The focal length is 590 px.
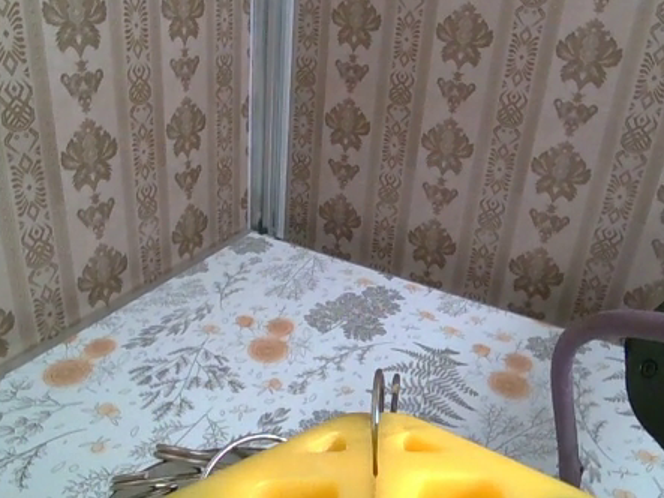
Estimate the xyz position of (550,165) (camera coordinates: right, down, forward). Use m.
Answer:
(0.258, -0.098, 0.671)

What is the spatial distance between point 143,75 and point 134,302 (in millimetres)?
244

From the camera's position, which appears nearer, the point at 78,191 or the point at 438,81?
the point at 78,191

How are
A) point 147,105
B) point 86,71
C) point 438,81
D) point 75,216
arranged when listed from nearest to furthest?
point 86,71, point 75,216, point 147,105, point 438,81

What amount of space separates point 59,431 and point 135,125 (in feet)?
1.050

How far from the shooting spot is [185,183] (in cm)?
73.6

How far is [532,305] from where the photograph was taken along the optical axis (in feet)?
2.447

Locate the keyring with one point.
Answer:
(373, 422)

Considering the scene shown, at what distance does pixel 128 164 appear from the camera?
0.643m

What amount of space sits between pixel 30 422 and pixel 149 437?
3.83 inches

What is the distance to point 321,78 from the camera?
775mm

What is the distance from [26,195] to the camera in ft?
1.786

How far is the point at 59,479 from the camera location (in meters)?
0.437

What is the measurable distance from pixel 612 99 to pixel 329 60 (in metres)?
0.353

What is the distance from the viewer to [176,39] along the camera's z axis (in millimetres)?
651

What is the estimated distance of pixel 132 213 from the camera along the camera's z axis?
2.195 feet

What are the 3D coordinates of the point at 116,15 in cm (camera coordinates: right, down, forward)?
(-21.1, -22.8, 57.3)

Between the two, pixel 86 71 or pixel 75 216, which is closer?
pixel 86 71
